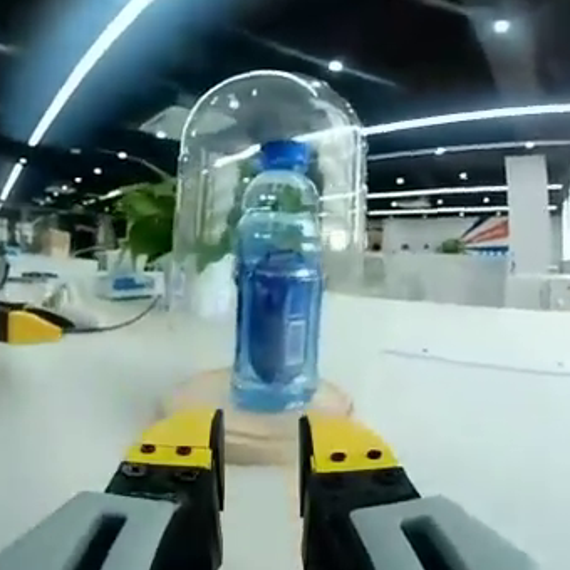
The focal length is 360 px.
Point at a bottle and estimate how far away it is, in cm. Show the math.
Pixel: (277, 232)
Edge pixels: (235, 276), (322, 277)
Apparent size = sqrt((322 - 235)**2 + (277 - 276)**2) = 87 px
Actual size ~ 6.4 cm
Distance from the camera = focal length * actual size / apparent size = 360 * 6.4 / 87 = 26.5 cm
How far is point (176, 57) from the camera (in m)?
3.07
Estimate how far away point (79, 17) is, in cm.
230.4
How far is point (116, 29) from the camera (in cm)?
237.5
